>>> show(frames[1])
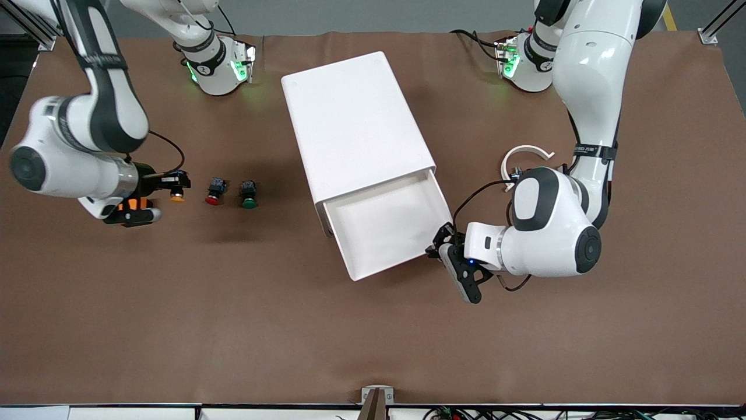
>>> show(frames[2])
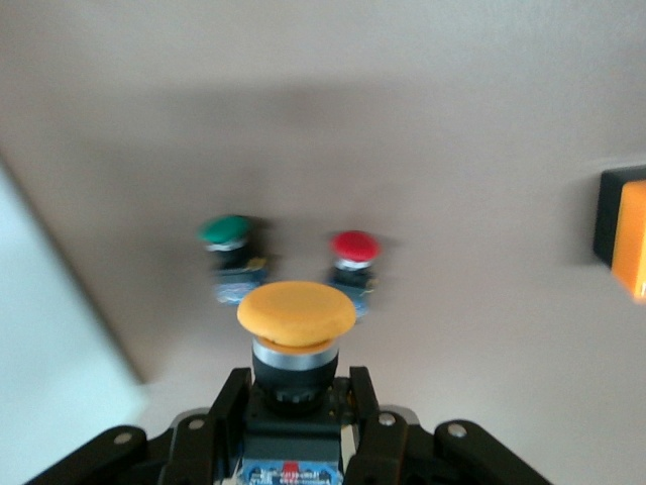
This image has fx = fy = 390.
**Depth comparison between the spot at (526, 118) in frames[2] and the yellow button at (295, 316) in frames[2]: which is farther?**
spot at (526, 118) in frames[2]

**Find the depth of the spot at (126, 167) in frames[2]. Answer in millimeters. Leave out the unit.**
346

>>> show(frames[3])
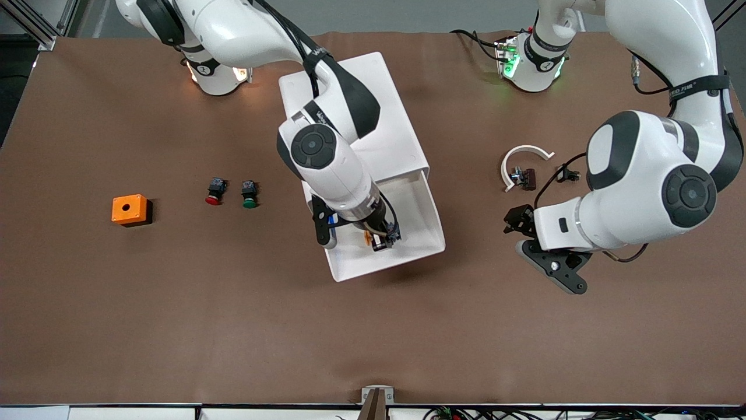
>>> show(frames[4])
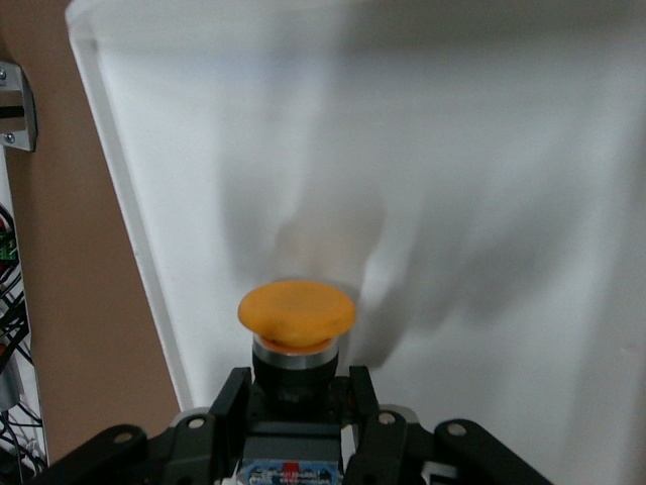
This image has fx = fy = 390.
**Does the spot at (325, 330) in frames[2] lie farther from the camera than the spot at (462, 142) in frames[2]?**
Nope.

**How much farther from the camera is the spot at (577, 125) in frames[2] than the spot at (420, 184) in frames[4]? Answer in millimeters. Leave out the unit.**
134

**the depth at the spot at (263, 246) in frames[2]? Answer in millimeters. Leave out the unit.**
360

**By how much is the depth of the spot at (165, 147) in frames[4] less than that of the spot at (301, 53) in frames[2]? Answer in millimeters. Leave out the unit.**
123

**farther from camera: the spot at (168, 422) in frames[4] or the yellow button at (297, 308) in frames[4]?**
spot at (168, 422) in frames[4]

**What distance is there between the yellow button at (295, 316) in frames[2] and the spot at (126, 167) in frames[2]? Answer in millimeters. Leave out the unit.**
295

